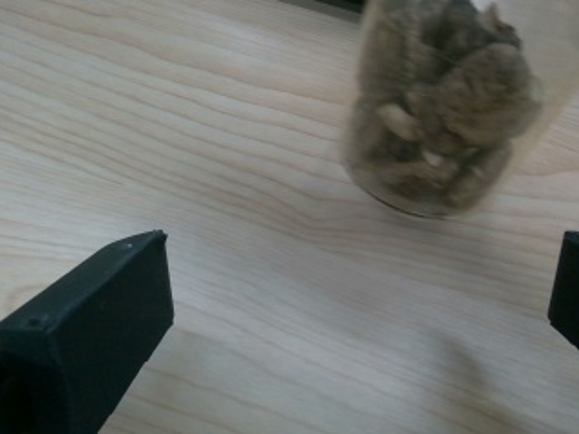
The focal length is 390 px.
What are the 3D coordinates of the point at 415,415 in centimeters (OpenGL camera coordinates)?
(3.2, -5.1, -9.8)

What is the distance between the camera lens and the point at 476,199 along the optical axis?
0.424ft

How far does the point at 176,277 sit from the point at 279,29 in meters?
0.137

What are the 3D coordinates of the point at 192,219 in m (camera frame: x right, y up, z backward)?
(-0.030, -0.001, -0.128)

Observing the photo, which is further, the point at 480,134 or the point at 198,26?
the point at 198,26

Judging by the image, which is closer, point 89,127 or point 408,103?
point 408,103

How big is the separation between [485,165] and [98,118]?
0.137 meters

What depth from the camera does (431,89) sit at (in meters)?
0.098

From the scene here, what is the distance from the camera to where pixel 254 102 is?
16.3 centimetres

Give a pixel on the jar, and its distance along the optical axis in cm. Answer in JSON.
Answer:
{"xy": [436, 116], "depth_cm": 10.2}

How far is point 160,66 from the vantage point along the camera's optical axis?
17.2cm

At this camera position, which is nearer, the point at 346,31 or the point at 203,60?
the point at 203,60

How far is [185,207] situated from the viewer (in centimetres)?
13.1

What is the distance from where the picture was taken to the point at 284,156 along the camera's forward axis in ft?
0.480

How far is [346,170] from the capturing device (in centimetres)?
14.4

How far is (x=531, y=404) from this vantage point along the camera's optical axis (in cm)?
10.0

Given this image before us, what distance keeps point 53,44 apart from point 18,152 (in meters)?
0.064

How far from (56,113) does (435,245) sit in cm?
14.4
